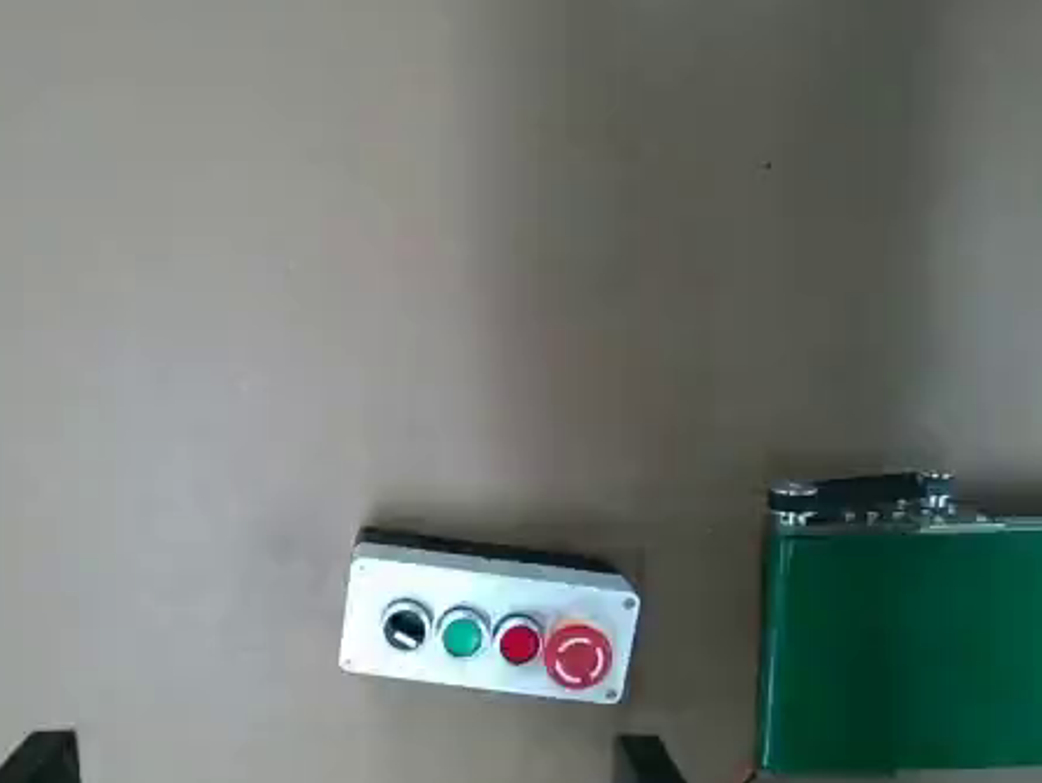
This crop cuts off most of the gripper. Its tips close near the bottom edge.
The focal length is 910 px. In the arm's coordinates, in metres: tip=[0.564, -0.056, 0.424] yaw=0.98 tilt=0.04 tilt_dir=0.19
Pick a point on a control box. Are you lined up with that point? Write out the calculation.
Control box: at (440, 611)
Spot straight below the gripper: (380, 430)
Offset right in the image ≈ 0.034 m
Offset up in the image ≈ -0.098 m
Image right, in the arm's axes = (cos(yaw), sin(yaw)) = (cos(0.98), sin(0.98)) = (0.557, 0.830)
Image up, in the arm's axes = (-sin(yaw), cos(yaw)) = (-0.830, 0.557)
Move = offset right · image right + offset up · image up = 0.034 · (0.557, 0.830) + (-0.098) · (-0.830, 0.557) = (0.100, -0.026) m
Goal = tip + move = (0.564, -0.056) + (0.100, -0.026) = (0.664, -0.082) m
Distance to move = √(0.100² + (-0.026)²) = 0.103 m
Lined up (within 0.02 m)? 0.103 ≥ 0.02, so no
